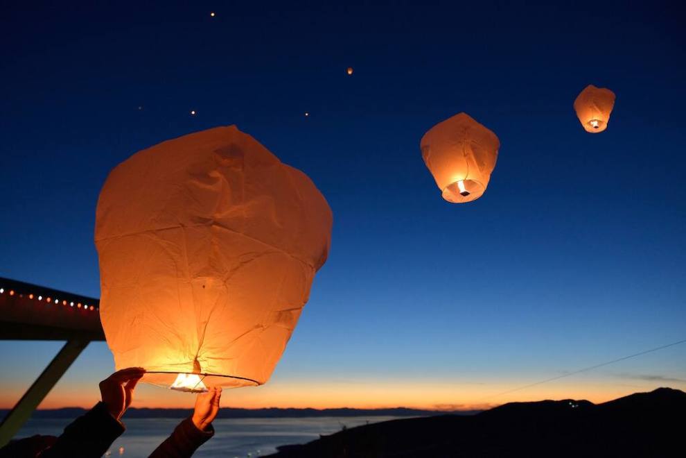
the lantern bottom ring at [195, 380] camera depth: 5.5 ft.
